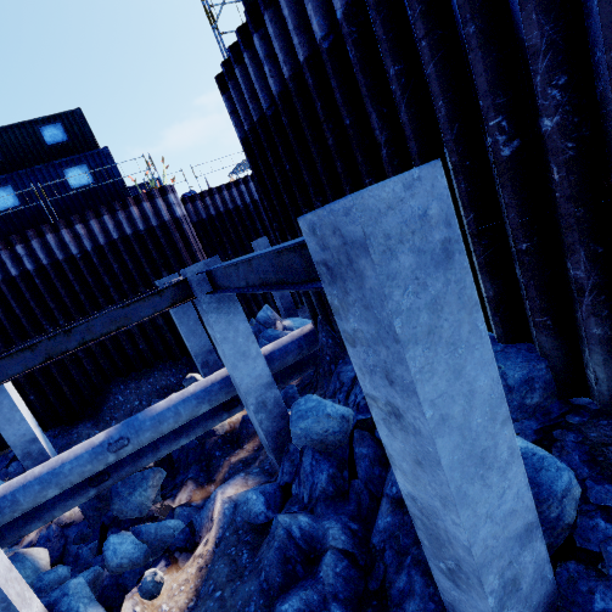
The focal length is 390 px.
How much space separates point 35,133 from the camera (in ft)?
58.1

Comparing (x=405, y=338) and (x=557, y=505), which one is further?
(x=557, y=505)

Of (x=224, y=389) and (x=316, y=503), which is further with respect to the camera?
(x=224, y=389)

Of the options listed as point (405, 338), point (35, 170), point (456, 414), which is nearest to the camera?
point (405, 338)

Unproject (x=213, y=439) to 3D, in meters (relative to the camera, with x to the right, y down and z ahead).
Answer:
(-2.54, 3.69, 10.34)

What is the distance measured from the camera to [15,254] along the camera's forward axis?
13363 millimetres

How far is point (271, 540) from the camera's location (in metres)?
4.82

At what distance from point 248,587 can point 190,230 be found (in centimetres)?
1361

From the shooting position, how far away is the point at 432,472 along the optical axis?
233 cm

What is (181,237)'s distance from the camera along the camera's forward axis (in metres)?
15.8

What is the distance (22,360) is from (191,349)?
18.9 ft

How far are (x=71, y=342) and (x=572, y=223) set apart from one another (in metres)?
6.55

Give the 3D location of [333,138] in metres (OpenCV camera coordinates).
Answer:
(0.40, -2.38, 5.82)

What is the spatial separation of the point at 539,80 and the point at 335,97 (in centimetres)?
294

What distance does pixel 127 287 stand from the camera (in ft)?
48.5

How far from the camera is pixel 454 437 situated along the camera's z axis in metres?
2.24

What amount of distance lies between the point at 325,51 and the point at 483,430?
4963mm

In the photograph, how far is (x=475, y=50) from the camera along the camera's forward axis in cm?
365

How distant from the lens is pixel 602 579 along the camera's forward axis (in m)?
2.68

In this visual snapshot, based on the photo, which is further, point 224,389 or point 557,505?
point 224,389

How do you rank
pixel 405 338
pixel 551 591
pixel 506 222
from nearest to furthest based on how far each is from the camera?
pixel 405 338
pixel 551 591
pixel 506 222

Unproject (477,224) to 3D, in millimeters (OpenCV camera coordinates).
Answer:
(1854, -863, 4342)

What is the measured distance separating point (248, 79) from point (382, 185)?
21.1 feet
